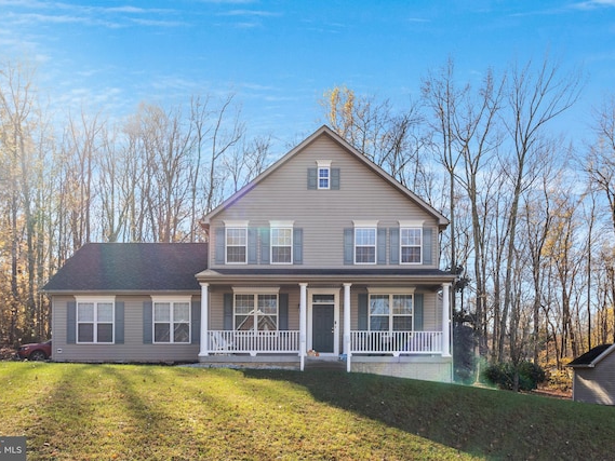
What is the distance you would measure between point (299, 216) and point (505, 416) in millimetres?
10128

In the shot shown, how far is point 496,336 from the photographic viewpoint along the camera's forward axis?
34280 millimetres

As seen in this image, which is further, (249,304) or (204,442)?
(249,304)

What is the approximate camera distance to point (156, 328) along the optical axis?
2230cm

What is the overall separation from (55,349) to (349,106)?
21427mm

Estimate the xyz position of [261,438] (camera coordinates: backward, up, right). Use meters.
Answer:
(-11.63, -4.01, -0.89)

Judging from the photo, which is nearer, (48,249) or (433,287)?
(433,287)

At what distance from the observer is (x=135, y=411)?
39.9 feet

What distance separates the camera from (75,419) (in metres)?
11.4

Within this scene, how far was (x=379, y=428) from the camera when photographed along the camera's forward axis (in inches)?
505

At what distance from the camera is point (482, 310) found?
1438 inches

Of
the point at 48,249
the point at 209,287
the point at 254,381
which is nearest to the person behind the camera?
the point at 254,381

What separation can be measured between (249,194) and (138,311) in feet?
19.6

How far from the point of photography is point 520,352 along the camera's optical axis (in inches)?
1284

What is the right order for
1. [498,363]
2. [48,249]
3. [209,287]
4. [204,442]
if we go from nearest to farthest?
[204,442]
[209,287]
[498,363]
[48,249]

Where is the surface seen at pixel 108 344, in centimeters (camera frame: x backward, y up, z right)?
(-2216, -422, -732)

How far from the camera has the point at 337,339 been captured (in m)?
21.2

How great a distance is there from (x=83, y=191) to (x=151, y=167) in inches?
191

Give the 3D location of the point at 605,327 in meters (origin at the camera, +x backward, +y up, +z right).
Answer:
(-37.28, -5.94, 18.22)

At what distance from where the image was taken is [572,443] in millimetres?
13626

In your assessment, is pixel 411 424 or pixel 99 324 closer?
pixel 411 424

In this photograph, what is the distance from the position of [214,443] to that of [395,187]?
13095 millimetres

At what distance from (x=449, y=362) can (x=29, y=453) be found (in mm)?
13531
